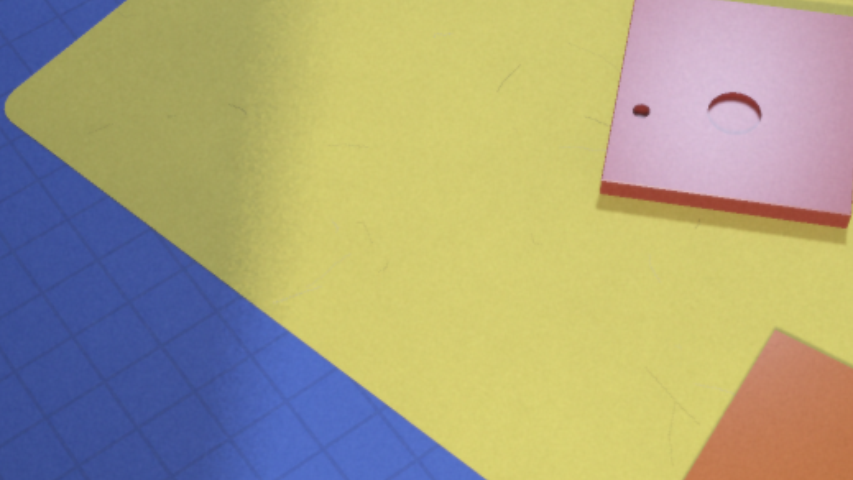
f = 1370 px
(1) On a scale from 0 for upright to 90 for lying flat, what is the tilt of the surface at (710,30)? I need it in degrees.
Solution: 90 deg
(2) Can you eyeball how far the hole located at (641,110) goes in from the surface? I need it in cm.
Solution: 0.4 cm
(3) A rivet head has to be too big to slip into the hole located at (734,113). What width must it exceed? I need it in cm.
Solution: 2.3 cm
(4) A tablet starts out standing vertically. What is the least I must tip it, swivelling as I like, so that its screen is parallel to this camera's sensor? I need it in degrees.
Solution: 56 deg
